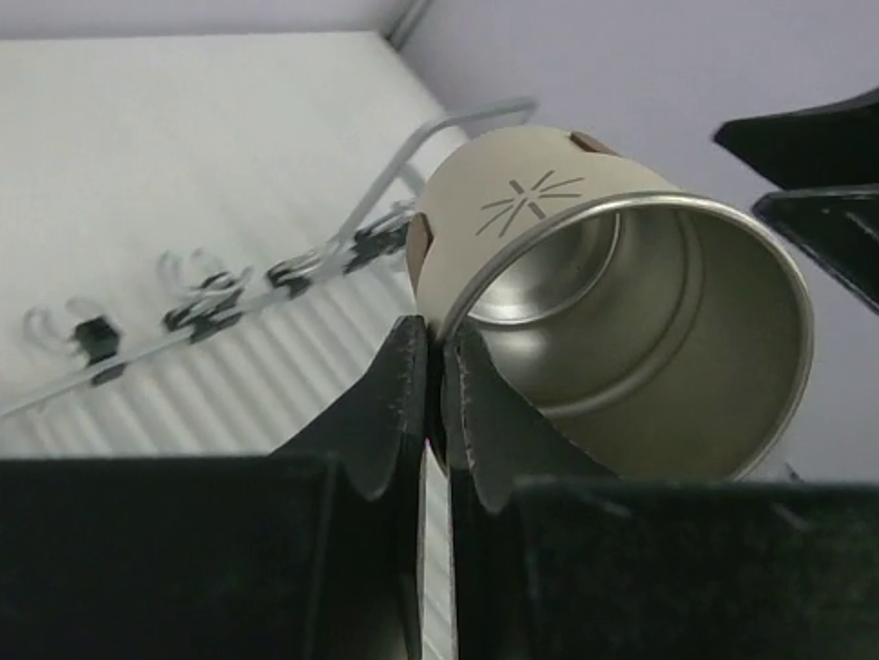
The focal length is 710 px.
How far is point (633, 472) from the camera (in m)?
0.161
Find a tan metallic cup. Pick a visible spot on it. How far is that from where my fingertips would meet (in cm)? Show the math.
Where the fingertips would meet: pixel (436, 335), depth ~ 14.9 cm
Tan metallic cup: pixel (637, 305), depth ~ 18.7 cm
Ahead = object depth - fingertip depth = 18.7 - 14.9 = 3.8 cm
Right of the fingertips ~ 5.3 cm
Down from the fingertips ~ -0.3 cm
Total distance = sqrt(ahead**2 + right**2 + down**2) = sqrt(3.8**2 + 5.3**2 + (-0.3)**2) = 6.5 cm
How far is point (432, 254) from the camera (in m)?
0.150
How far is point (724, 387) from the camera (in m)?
0.161
